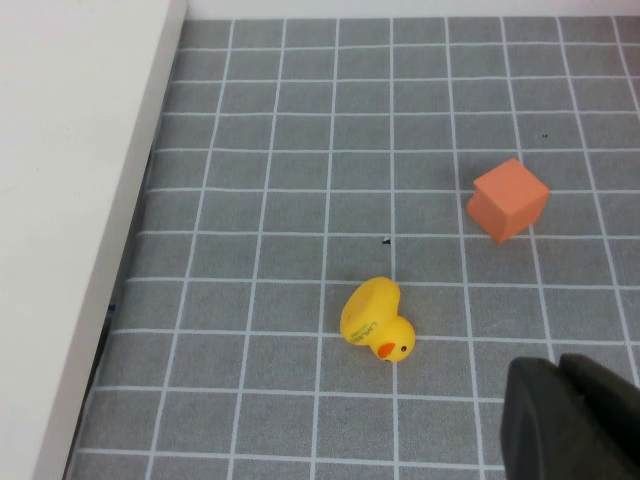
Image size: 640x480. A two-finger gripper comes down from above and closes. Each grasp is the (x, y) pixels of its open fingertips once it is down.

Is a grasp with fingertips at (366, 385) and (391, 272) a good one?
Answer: Yes

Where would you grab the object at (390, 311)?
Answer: [[326, 324], [430, 328]]

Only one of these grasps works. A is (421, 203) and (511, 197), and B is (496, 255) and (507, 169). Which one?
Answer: B

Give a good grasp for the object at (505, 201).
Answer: [[471, 187], [527, 241]]

